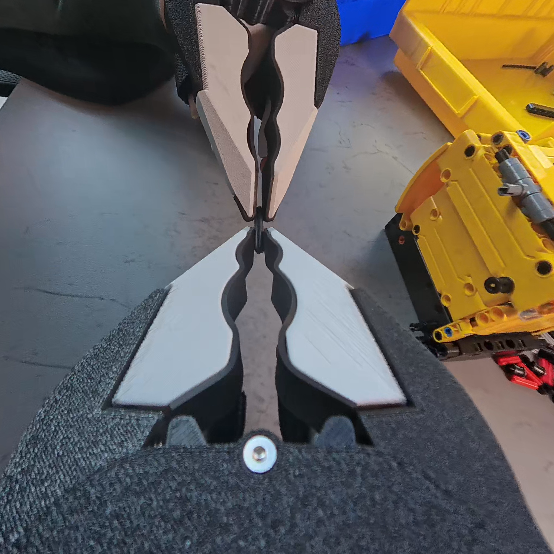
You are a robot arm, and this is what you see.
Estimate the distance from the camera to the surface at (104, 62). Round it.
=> Roughly 22 cm from the viewpoint.
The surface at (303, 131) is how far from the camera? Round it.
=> Its depth is about 15 cm.
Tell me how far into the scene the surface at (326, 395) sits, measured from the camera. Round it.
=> Estimated at 7 cm.
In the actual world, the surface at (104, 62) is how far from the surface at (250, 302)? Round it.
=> Roughly 23 cm.
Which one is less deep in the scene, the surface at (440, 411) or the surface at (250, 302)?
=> The surface at (440, 411) is closer.
